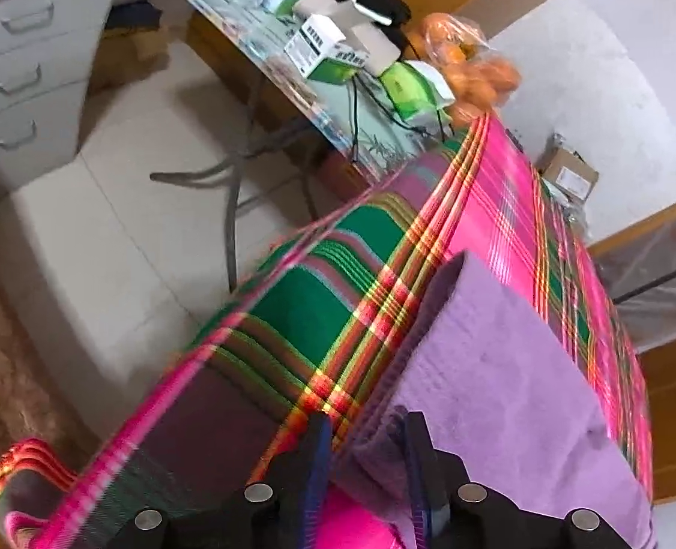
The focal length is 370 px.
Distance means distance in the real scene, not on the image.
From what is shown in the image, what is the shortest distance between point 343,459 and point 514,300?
0.138m

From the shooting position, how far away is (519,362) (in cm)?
18.1

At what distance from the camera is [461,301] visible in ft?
0.555

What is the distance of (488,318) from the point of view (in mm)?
178

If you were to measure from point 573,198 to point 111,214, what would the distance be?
4.844 feet

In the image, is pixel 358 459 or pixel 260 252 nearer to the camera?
pixel 358 459

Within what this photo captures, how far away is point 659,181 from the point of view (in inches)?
40.83

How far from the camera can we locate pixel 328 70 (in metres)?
0.485

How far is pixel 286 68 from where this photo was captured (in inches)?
18.29

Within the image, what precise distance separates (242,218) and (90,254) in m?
0.434

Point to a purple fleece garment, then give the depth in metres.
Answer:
(495,394), 0.161 metres

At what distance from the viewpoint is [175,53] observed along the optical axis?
46.23 inches

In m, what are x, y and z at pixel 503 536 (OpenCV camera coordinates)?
(0.031, 0.050, 0.053)

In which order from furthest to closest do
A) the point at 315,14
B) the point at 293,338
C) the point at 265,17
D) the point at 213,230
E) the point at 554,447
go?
the point at 213,230
the point at 265,17
the point at 315,14
the point at 554,447
the point at 293,338

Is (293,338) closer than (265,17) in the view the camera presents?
Yes

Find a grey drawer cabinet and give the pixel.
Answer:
[15,70]

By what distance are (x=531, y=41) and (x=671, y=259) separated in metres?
1.258

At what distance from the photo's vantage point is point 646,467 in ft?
1.455

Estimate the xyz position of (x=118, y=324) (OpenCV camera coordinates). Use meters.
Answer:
(-0.493, 0.093, 0.720)

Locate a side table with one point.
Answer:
(231, 10)
